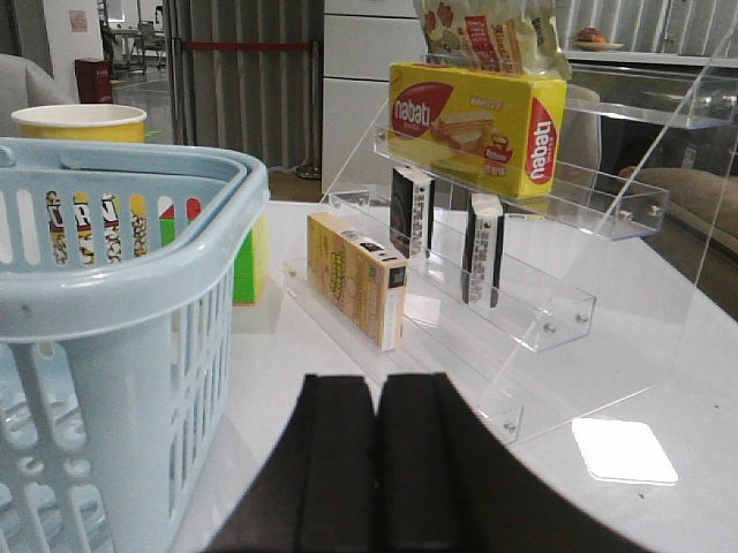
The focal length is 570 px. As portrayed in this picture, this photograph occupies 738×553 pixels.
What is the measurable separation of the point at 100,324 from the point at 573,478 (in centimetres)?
31.4

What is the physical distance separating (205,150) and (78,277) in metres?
0.215

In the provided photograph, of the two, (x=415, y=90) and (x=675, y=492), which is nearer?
(x=675, y=492)

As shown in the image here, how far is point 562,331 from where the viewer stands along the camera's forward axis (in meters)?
0.382

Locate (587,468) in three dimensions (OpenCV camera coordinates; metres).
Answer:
(0.149, 0.138, 0.385)

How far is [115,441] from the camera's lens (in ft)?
0.789

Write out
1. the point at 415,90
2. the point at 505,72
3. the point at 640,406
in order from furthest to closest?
the point at 415,90 > the point at 505,72 > the point at 640,406

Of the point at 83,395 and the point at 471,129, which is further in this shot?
the point at 471,129

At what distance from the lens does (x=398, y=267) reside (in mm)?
472

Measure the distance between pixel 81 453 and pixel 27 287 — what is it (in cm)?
9.0

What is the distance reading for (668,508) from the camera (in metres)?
0.355

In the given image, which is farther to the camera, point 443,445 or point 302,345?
point 302,345

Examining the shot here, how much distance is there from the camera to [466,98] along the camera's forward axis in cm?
47.8

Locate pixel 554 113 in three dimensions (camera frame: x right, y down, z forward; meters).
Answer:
(0.144, -0.114, 0.436)

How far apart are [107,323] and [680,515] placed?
34.7cm

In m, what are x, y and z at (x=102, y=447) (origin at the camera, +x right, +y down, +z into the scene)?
(-0.110, 0.077, 0.238)

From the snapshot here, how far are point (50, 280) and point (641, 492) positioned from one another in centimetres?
36.1

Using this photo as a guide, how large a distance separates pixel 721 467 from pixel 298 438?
0.408 metres

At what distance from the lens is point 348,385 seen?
109 millimetres

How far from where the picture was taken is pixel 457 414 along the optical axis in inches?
3.87

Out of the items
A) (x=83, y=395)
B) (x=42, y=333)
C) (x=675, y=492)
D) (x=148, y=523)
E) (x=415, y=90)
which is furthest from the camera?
(x=415, y=90)

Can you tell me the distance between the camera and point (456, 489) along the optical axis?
8.2 cm

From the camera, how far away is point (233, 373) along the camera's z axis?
0.470 meters
